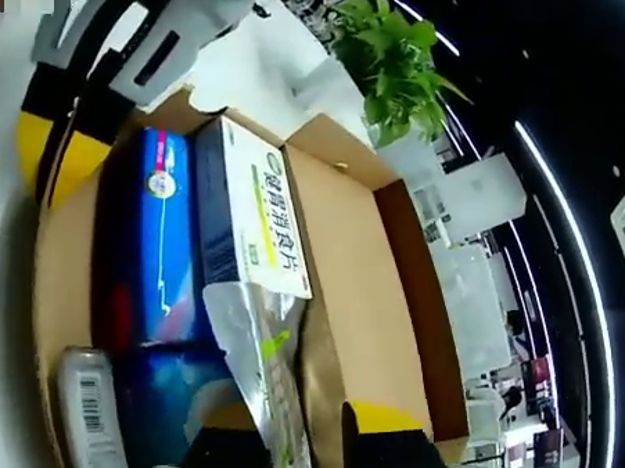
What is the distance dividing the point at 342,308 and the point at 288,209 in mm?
76

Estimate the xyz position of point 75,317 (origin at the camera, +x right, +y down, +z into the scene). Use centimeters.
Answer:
(-13.4, 4.3, 12.0)

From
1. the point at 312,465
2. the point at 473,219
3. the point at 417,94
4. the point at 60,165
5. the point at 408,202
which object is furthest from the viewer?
the point at 473,219

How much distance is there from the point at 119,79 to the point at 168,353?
12.7 cm

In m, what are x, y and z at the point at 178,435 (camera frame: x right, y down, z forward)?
(-0.062, 0.090, 0.100)

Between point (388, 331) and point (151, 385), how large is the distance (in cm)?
18.7

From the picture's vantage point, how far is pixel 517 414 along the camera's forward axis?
80.27 inches

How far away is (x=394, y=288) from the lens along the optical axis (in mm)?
272

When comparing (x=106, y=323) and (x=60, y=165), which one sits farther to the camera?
(x=106, y=323)

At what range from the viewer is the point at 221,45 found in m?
0.420

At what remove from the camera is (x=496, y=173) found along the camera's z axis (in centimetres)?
461.8

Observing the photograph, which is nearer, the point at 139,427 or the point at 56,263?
the point at 139,427

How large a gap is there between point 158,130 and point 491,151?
5717 millimetres

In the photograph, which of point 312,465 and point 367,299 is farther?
point 367,299

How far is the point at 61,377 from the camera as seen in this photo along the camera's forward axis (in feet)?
0.276

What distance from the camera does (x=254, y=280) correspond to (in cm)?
14.1

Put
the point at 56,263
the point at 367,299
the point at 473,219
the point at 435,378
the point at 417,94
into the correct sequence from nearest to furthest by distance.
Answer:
1. the point at 56,263
2. the point at 367,299
3. the point at 435,378
4. the point at 417,94
5. the point at 473,219

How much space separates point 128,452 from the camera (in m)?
0.094

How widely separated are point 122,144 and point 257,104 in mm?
300

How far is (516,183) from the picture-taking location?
442.2 centimetres

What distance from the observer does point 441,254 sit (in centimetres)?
97.8

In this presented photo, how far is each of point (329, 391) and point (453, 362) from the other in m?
0.167

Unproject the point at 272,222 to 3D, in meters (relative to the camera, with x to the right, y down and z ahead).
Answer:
(-0.024, -0.007, 0.174)
